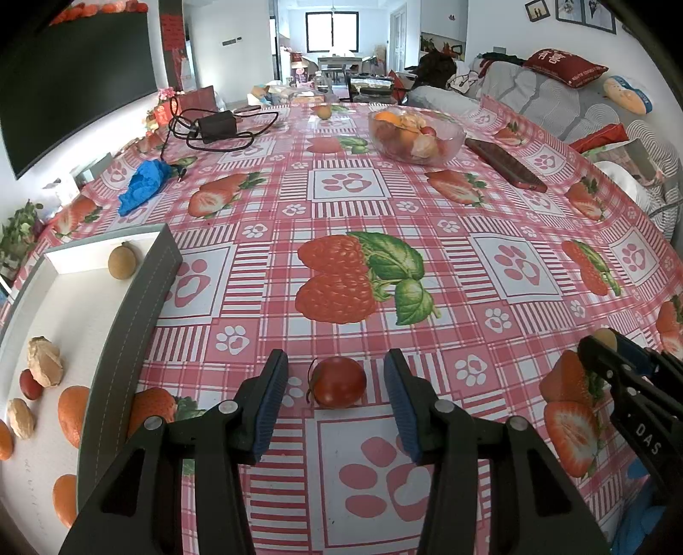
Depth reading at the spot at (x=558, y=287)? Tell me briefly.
Depth: 15.7 cm.

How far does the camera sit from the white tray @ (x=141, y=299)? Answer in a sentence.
It's 12.3 cm away.

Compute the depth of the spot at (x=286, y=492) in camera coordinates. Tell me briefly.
Close to 8.6 cm.

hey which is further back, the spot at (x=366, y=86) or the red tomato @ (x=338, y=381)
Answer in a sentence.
The spot at (x=366, y=86) is further away.

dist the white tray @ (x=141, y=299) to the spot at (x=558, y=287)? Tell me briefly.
approx 29.9 cm

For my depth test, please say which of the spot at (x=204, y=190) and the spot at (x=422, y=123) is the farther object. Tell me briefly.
Probably the spot at (x=422, y=123).

